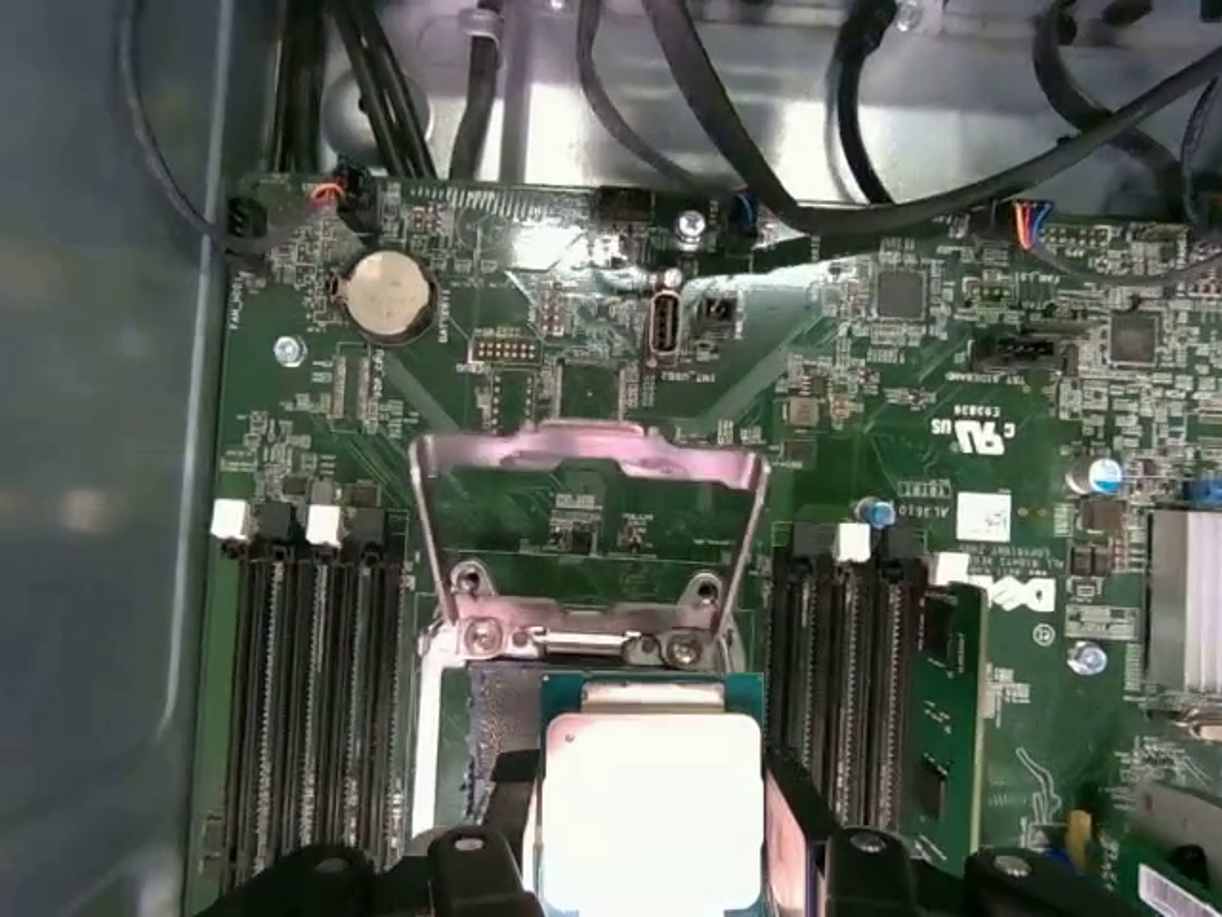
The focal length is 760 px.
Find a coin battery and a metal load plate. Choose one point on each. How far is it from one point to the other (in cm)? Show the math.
Coin battery: at (386, 295), depth ≈ 17.6 cm
Metal load plate: at (594, 505), depth ≈ 18.1 cm
Offset across the image ≈ 6.9 cm
Depth offset = 18.1 - 17.6 = 0.5 cm
Straight-line distance = sqrt(offset across the image^2 + depth offset^2) = sqrt(6.9^2 + 0.5^2) = 6.9 cm
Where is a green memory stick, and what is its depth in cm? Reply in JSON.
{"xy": [946, 726], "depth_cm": 15.8}
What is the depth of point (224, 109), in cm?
17.8
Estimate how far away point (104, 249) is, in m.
0.14
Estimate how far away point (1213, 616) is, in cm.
17.0
